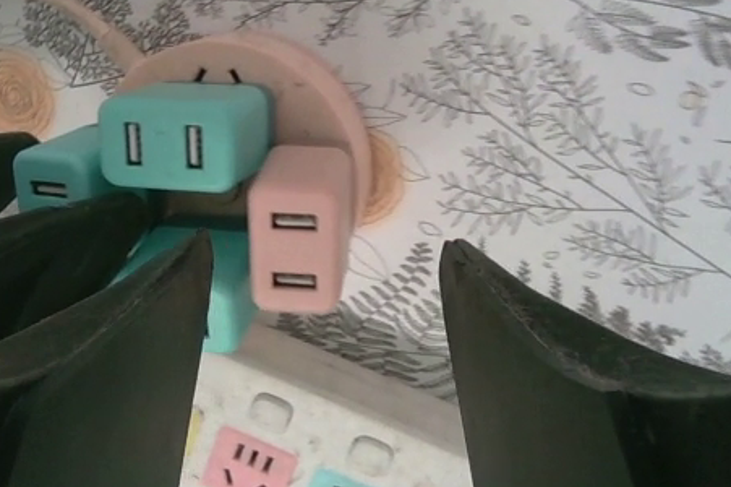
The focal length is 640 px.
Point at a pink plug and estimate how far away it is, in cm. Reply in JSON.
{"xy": [302, 193], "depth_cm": 17.2}
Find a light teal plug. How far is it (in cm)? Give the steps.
Position in the image: (169, 137)
Edges: (101, 137), (271, 137)
Size in pixels = 271 - 101 = 170 px
True size ≈ 5.0 cm
Depth = focal length · true size / size in pixels = 640 · 5.0 / 170 = 18.8 cm
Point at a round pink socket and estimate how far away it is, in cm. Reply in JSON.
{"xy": [316, 109], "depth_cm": 20.9}
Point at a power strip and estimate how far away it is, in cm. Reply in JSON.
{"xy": [281, 405], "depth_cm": 24.6}
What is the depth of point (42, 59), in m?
0.259
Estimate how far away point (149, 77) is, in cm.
21.4
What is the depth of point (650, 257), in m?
0.235
